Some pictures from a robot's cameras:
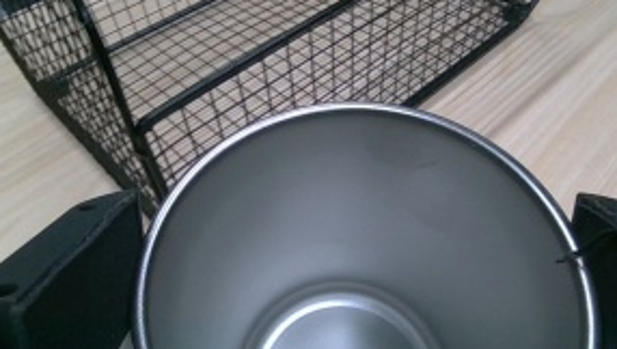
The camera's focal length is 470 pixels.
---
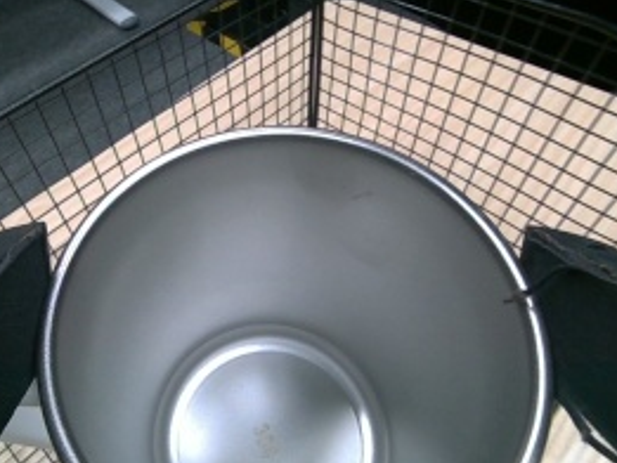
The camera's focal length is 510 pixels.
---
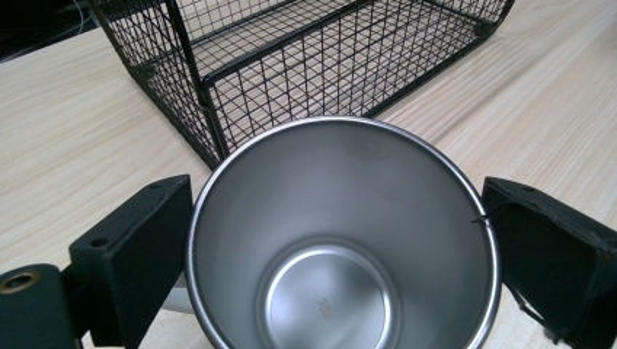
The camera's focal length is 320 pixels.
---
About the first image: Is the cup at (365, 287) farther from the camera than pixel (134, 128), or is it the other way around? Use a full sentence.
Comparing how far the cup at (365, 287) and pixel (134, 128) are from the camera, the farther is pixel (134, 128).
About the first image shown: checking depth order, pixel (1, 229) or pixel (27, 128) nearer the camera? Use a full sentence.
Pixel (1, 229) and pixel (27, 128) differ in depth, and the closer of them is pixel (1, 229).
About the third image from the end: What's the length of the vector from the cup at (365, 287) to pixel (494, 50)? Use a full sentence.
The straight-line distance between the cup at (365, 287) and pixel (494, 50) is 28.3 cm.
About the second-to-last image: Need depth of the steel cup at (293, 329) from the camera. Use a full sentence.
The steel cup at (293, 329) is at a depth of 12.4 cm.
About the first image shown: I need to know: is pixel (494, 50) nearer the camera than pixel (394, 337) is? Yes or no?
no
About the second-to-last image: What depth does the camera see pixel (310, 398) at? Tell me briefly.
The picture puts pixel (310, 398) at a depth of 11.7 cm.
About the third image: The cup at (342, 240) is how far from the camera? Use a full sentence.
The cup at (342, 240) appears at a camera distance of 11.9 cm.
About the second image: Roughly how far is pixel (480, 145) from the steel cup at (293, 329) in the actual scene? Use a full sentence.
The steel cup at (293, 329) lies at a distance from pixel (480, 145) of about 32.8 cm.
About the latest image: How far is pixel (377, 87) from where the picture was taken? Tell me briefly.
Pixel (377, 87) appears at a camera distance of 28.1 cm.
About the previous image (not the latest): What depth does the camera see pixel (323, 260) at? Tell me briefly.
Pixel (323, 260) is at a depth of 11.7 cm.
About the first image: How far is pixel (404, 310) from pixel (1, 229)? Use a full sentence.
The actual distance between pixel (404, 310) and pixel (1, 229) is close to 24.3 cm.
